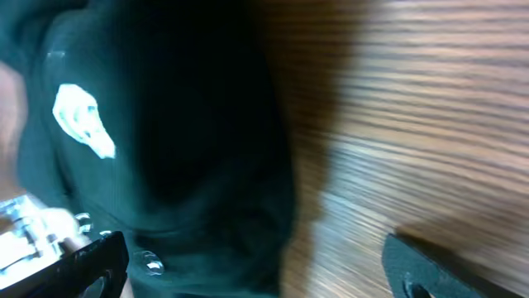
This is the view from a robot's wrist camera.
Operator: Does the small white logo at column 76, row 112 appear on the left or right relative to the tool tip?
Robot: The small white logo at column 76, row 112? left.
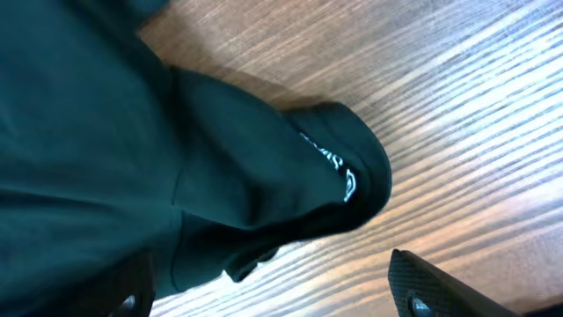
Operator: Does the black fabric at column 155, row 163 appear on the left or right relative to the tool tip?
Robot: The black fabric at column 155, row 163? left.
